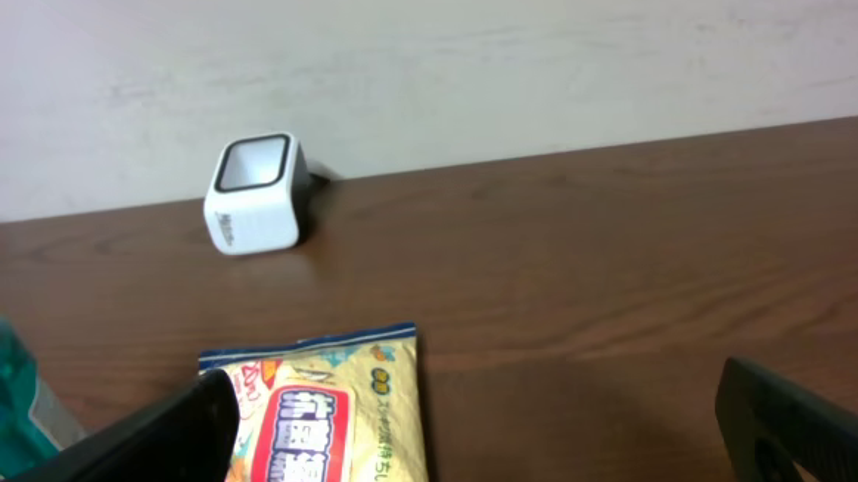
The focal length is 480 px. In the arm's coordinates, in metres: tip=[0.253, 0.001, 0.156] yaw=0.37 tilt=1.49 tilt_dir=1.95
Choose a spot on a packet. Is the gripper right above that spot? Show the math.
Packet: pixel (329, 438)
Where the gripper would land: below the image
Gap right in the image: about -0.085 m
Gap up in the image: about 0.089 m
Image right, in the arm's axes = (cos(yaw), sin(yaw)) = (cos(0.37), sin(0.37)) = (0.932, 0.362)
Image up, in the arm's axes = (-sin(yaw), cos(yaw)) = (-0.362, 0.932)
Move = gap right * image right + gap up * image up = -0.085 * (0.932, 0.362) + 0.089 * (-0.362, 0.932) = (-0.111, 0.052) m
Goal = tip + move = (0.253, 0.001) + (-0.111, 0.052) = (0.142, 0.053) m
Length of the move = sqrt((-0.111)^2 + 0.052^2) = 0.123 m
Lined up (within 0.02 m)? 0.123 >= 0.02, so no
